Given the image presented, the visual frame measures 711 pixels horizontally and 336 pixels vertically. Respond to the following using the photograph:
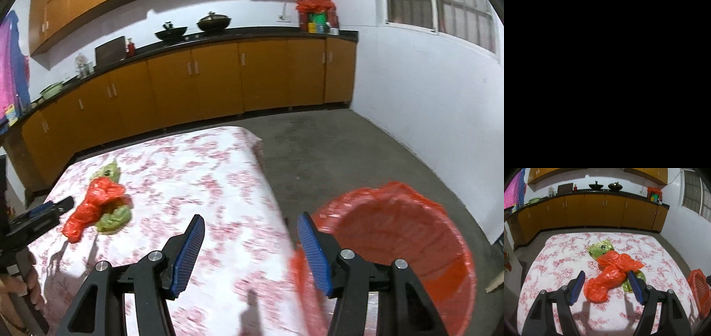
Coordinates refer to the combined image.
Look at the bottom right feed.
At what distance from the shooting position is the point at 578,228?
155.5cm

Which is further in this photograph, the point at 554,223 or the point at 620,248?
the point at 554,223

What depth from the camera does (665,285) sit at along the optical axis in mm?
168

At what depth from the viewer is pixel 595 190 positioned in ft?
4.079

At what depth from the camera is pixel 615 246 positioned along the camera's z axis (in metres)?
0.290

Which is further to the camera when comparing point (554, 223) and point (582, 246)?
point (554, 223)

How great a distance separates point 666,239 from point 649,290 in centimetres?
212.3

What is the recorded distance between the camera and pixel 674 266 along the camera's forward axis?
0.229 meters

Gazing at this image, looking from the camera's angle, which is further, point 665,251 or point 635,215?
point 635,215

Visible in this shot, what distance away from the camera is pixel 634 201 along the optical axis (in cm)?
125.5

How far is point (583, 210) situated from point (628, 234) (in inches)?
50.26

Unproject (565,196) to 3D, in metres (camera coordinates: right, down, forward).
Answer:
(-0.771, -1.031, 1.036)

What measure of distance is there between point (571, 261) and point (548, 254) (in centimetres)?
10.7

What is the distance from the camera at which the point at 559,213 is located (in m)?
1.232

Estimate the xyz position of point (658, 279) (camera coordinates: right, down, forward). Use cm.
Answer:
(15.0, 7.7, 18.6)

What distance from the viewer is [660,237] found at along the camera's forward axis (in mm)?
1642

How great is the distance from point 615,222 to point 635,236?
127.8 cm
